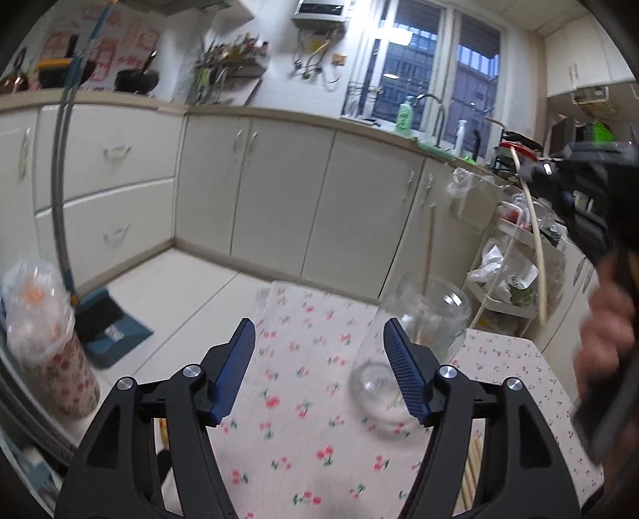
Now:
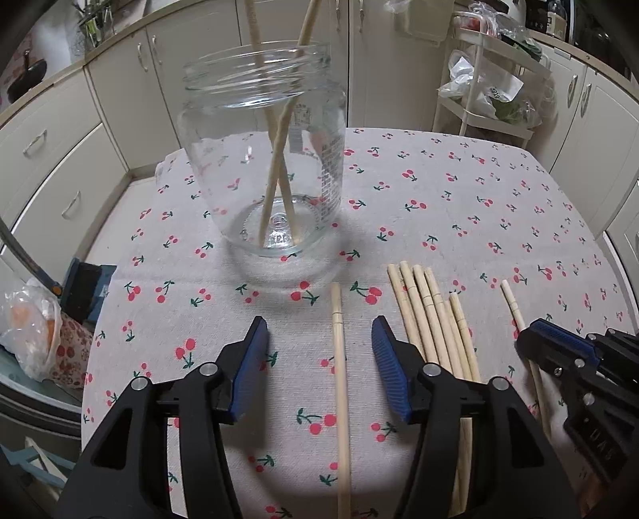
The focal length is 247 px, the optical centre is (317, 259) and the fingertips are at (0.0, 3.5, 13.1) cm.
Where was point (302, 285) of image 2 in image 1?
[400, 425]
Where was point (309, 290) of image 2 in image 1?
[404, 429]
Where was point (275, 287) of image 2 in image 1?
[385, 423]
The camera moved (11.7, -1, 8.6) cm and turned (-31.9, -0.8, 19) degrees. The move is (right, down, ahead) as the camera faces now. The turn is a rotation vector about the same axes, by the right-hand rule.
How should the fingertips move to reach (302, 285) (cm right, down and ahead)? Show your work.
In image 1: (400, 425)
Lens distortion: too large to triangulate
Estimated depth ≈ 14.2 cm
Right of the camera = (x − centre x) × depth ÷ focal length = (302 − 317) × 14.2 ÷ 247 = -0.9 cm
Down from the camera = (y − centre y) × depth ÷ focal length = (285 − 259) × 14.2 ÷ 247 = 1.5 cm
Offset = (right, down, depth) − fingertips = (-0.9, 1.5, 14.2) − (0.0, 3.5, 13.1) = (-0.9, -2.0, 1.1) cm
Between the fingers? no
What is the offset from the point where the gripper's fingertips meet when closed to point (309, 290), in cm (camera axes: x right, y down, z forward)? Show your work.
In image 1: (404, 429)
Lens distortion: too large to triangulate
Estimated depth ≈ 14.0 cm
Right of the camera = (x − centre x) × depth ÷ focal length = (309 − 317) × 14.0 ÷ 247 = -0.5 cm
Down from the camera = (y − centre y) × depth ÷ focal length = (290 − 259) × 14.0 ÷ 247 = 1.8 cm
Offset = (right, down, depth) − fingertips = (-0.5, 1.8, 14.0) − (0.0, 3.5, 13.1) = (-0.5, -1.7, 0.9) cm
Between the fingers? maybe
